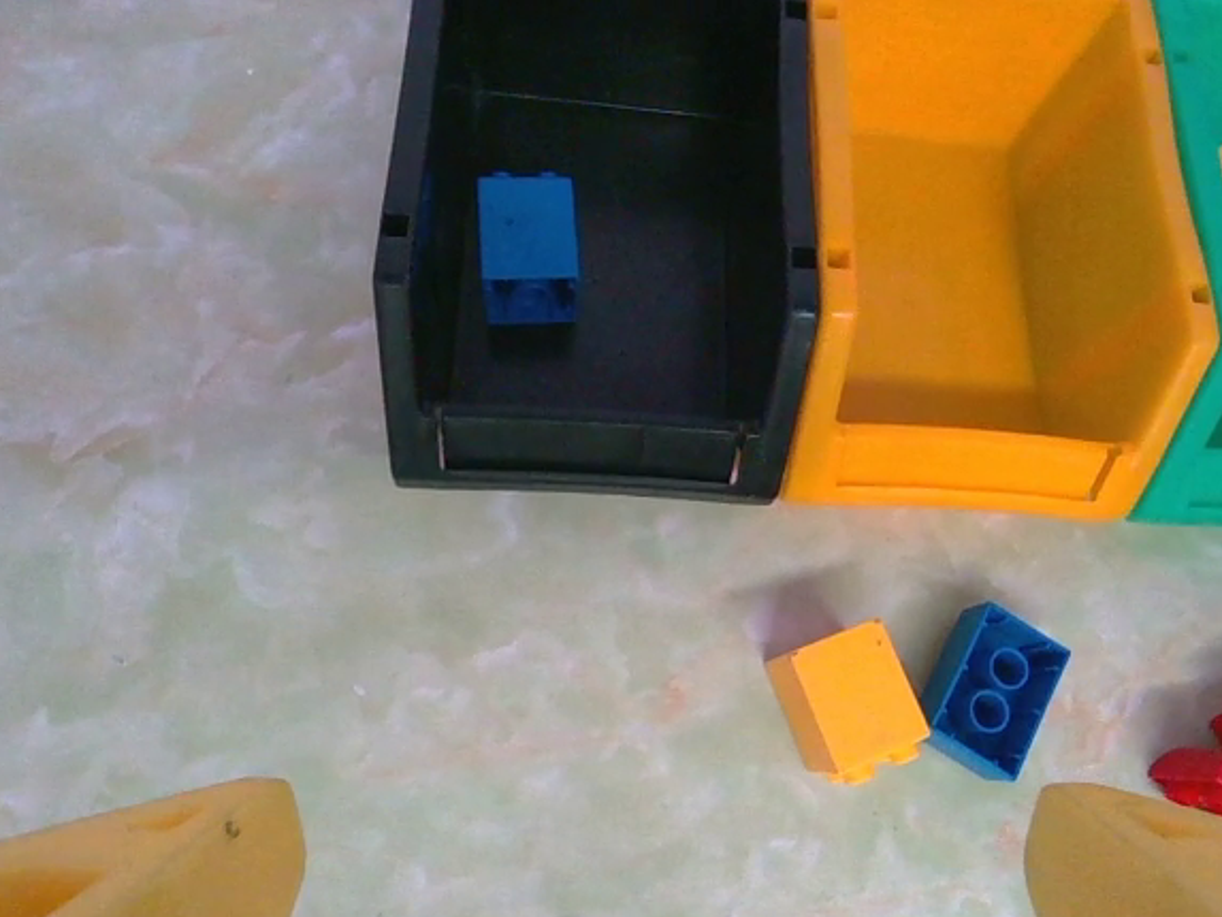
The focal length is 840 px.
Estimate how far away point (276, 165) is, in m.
0.309
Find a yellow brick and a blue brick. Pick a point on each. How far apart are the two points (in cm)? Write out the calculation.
Yellow brick: pixel (845, 692), depth ≈ 25.1 cm
Blue brick: pixel (986, 696), depth ≈ 26.8 cm
Offset across the image ≈ 5.0 cm
Depth offset = 26.8 - 25.1 = 1.7 cm
Total distance = √(offset across the image² + depth offset²) = √(5.0² + 1.7²) = 5.3 cm
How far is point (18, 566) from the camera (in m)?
0.261
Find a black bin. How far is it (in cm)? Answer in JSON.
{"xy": [668, 103], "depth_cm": 32.8}
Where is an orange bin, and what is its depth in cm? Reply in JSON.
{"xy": [1016, 348], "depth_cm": 32.4}
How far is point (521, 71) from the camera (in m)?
0.316
